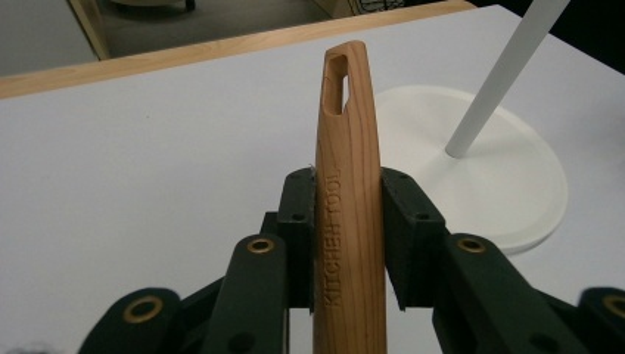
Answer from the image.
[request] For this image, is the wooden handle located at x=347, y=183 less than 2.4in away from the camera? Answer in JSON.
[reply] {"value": false}
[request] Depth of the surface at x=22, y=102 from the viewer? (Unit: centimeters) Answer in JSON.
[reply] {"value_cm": 32.4}
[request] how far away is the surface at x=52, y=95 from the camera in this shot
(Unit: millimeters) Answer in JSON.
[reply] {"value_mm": 333}
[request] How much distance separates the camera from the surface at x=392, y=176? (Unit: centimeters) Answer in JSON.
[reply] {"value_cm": 9.8}
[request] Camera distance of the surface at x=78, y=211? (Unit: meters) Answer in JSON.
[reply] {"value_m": 0.253}
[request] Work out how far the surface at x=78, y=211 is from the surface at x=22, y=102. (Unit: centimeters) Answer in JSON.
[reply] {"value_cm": 16.6}
